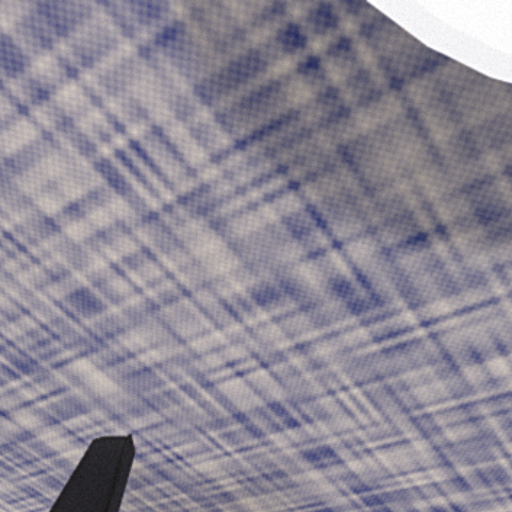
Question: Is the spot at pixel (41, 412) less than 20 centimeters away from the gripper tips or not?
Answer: Yes

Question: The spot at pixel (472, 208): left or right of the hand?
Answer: Right

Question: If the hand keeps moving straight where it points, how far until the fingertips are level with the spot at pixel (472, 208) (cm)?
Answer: About 1.2 centimeters

